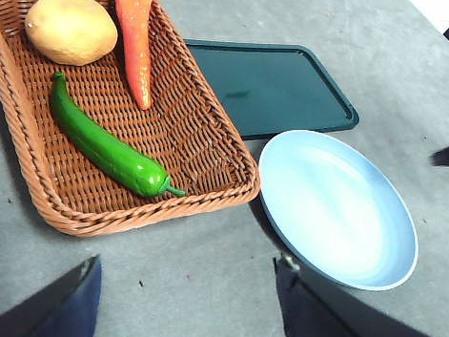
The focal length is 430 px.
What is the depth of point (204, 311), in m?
0.35
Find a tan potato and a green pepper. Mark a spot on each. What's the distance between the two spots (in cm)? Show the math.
Tan potato: at (71, 29), depth ~ 39.3 cm
Green pepper: at (108, 146), depth ~ 35.7 cm
Difference in the image plane ~ 11.6 cm
Depth difference = 39.3 - 35.7 = 3.6 cm
Total distance = sqrt(difference in the image plane**2 + depth difference**2) = sqrt(11.6**2 + 3.6**2) = 12.1 cm
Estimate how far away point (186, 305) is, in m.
0.35
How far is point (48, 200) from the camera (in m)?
0.30
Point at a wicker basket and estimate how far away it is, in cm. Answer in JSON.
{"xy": [20, 142], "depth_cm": 31.2}
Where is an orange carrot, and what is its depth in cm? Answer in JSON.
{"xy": [133, 33], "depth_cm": 43.4}
